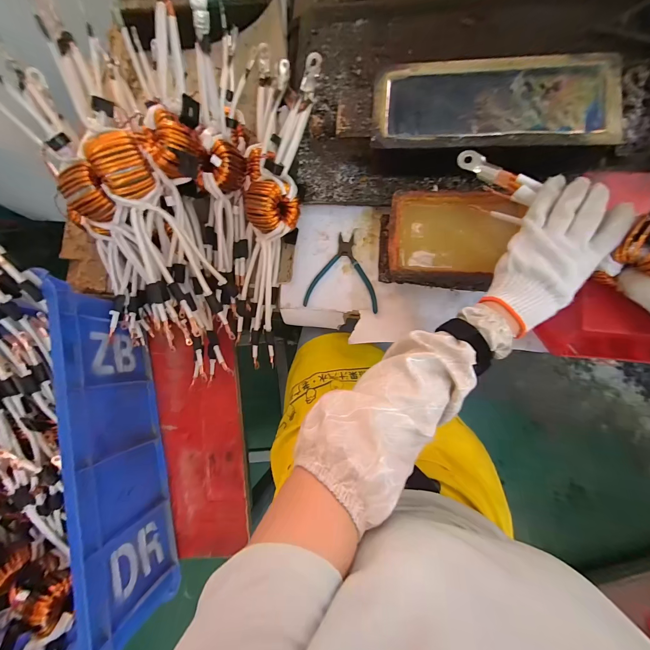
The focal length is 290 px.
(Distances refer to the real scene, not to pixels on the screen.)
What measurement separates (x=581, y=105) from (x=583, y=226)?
0.829 ft

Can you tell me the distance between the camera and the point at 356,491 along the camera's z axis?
0.710ft

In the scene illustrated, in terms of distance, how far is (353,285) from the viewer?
0.514 m

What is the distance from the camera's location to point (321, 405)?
26.7 cm

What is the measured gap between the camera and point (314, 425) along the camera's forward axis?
256mm

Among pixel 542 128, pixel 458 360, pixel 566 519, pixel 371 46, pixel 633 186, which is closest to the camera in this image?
pixel 458 360

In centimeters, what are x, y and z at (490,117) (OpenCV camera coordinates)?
(24.3, -30.6, 43.1)

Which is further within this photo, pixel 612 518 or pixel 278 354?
pixel 612 518

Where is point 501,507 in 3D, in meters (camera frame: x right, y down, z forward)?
(0.246, 0.254, 0.409)

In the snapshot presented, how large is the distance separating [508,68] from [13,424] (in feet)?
3.247

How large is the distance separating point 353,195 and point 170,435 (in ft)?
1.962

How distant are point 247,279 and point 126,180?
217 mm

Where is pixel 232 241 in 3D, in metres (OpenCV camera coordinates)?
(-0.166, -0.151, 0.531)

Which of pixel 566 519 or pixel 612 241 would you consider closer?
pixel 612 241

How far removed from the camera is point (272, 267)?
535 millimetres

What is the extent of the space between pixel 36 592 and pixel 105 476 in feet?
0.694

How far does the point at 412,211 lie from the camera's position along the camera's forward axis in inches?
18.25

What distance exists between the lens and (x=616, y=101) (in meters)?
0.409

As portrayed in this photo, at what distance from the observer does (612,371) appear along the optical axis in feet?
3.943

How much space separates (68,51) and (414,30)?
57.3 cm

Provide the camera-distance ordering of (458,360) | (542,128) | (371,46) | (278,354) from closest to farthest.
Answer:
(458,360), (542,128), (371,46), (278,354)

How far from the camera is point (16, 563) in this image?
0.519 metres

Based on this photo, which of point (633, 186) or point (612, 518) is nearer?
point (633, 186)
